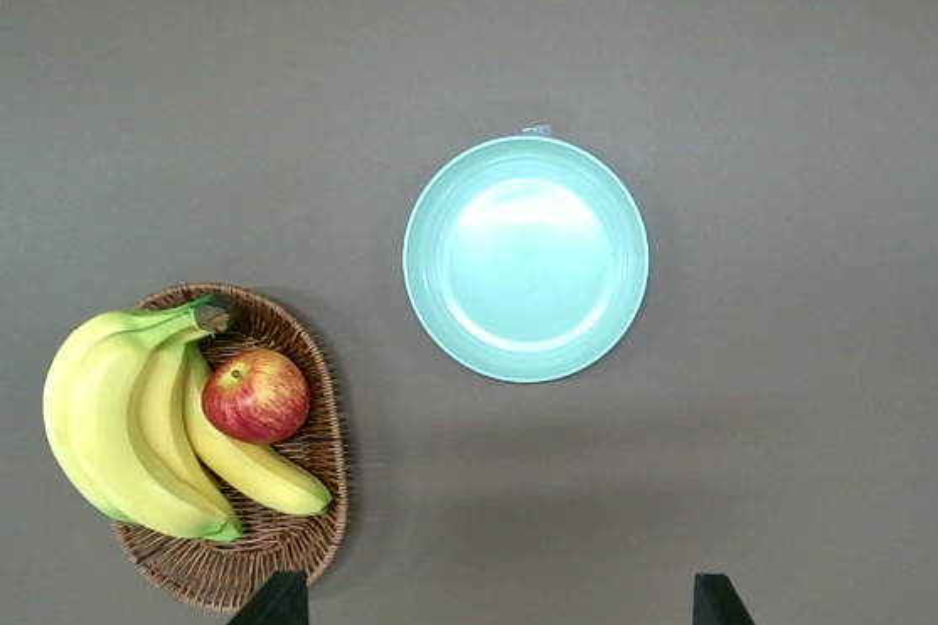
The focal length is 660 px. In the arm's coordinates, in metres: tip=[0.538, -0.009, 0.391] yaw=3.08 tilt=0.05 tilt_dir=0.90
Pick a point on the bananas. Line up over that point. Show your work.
Bananas: at (132, 427)
Going straight down, the gripper lands at: (544, 358)
Gap right in the image ≈ -0.295 m
Gap up in the image ≈ -0.032 m
Image right, in the arm's axes = (cos(yaw), sin(yaw)) = (cos(3.08), sin(3.08)) = (-0.998, 0.062)
Image up, in the arm's axes = (-sin(yaw), cos(yaw)) = (-0.062, -0.998)
Move = gap right × image right + gap up × image up = -0.295 × (-0.998, 0.062) + (-0.032) × (-0.062, -0.998) = (0.296, 0.014) m
New position = tip + move = (0.538, -0.009) + (0.296, 0.014) = (0.834, 0.005) m
Length of the move = √(0.296² + 0.014²) = 0.296 m
Lined up before the move (within 0.02 m)? 0.296 ≥ 0.02, so no
